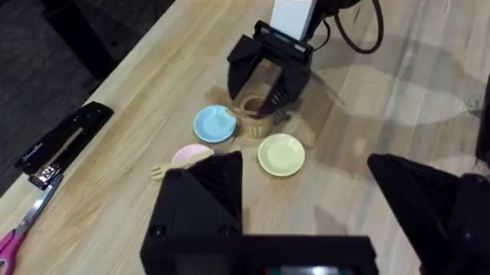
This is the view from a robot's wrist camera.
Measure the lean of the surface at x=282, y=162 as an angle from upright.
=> 86 degrees.
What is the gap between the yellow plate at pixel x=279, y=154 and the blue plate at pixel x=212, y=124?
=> 5.7 cm.
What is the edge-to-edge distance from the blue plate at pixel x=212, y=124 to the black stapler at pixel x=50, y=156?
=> 16.5 cm.
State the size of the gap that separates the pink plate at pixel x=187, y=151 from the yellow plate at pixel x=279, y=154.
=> 8.7 cm.
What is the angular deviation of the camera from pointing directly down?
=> 27 degrees.
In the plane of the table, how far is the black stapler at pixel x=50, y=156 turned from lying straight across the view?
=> 61 degrees.
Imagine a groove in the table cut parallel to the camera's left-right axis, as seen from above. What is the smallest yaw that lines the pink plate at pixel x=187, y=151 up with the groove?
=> 21 degrees.
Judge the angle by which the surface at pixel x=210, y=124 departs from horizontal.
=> 3 degrees.
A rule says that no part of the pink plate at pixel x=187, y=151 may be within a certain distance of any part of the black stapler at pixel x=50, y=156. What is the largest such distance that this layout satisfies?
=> 16.1 cm.
